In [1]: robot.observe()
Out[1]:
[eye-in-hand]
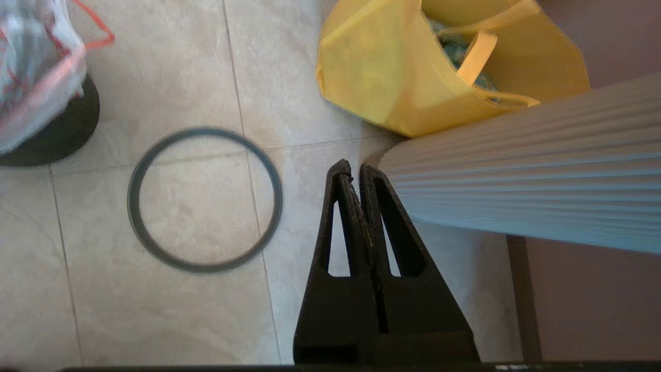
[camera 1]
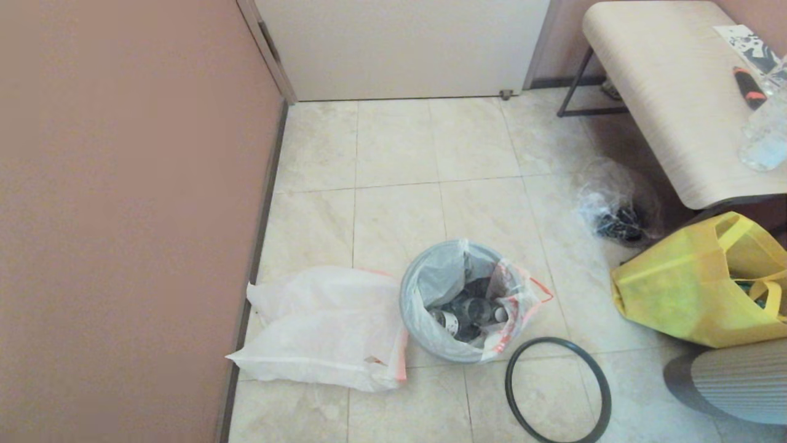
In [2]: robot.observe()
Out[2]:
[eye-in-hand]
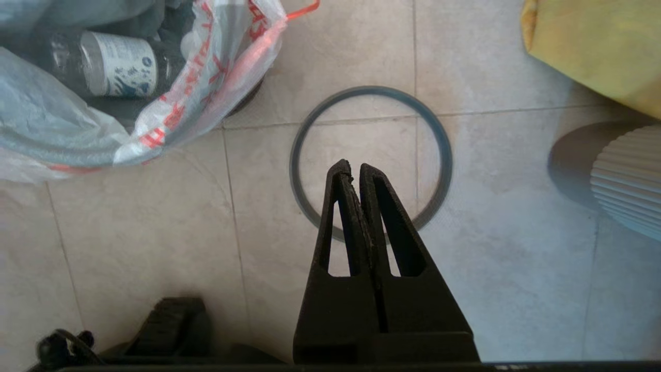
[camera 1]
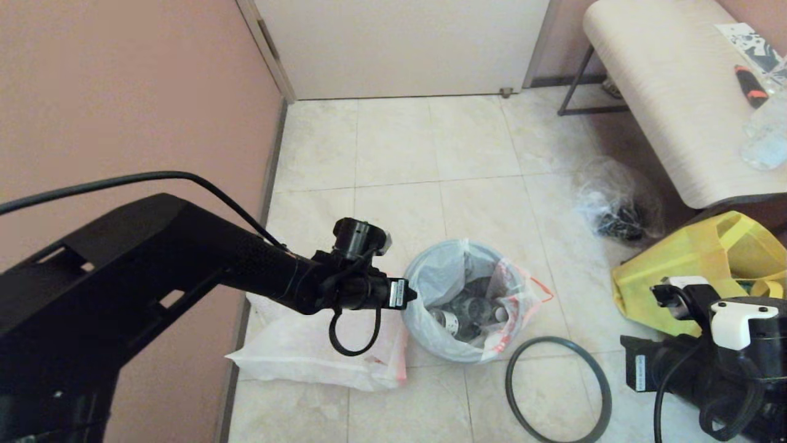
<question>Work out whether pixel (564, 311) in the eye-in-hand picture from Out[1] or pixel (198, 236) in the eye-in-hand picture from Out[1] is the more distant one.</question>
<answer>pixel (564, 311) in the eye-in-hand picture from Out[1]</answer>
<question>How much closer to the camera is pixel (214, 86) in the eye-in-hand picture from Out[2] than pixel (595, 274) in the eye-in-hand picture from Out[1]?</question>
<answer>35.4 cm</answer>
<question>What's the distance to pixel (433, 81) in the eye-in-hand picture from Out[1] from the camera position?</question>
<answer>~41.1 cm</answer>
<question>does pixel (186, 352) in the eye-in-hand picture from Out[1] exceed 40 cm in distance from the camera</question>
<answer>yes</answer>
